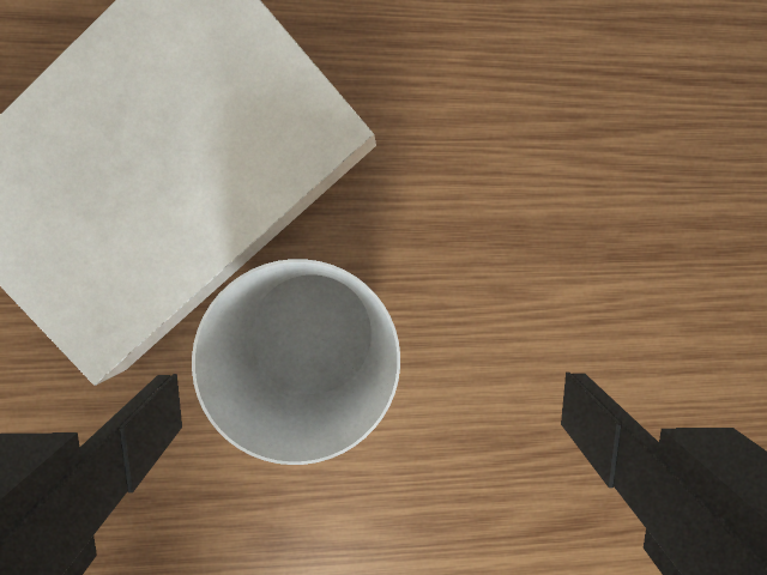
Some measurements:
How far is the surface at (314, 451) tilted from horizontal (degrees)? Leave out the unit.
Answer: 89
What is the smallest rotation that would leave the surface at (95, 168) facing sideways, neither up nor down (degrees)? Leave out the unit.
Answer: 81
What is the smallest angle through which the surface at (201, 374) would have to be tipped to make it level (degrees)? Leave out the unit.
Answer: 88
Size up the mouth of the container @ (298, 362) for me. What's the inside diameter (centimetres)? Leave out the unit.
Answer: 7
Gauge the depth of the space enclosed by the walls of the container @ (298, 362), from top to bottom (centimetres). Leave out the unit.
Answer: 10
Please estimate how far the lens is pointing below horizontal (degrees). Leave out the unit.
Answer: 84
